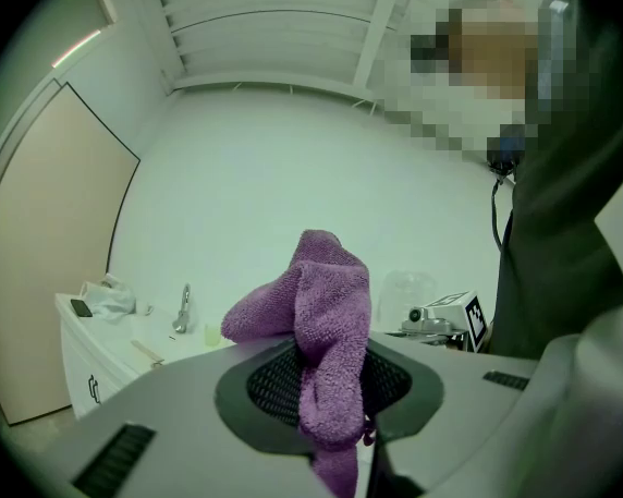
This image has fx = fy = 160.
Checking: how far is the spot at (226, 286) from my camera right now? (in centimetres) 82.6 centimetres.
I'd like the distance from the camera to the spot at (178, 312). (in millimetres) The depth is 753 millimetres.
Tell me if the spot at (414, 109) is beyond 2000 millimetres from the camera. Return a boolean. False
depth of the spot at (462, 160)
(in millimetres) Roughly 1159 millimetres.
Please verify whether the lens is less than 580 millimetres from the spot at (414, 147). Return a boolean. False
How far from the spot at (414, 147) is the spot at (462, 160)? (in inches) 25.1 inches or so.
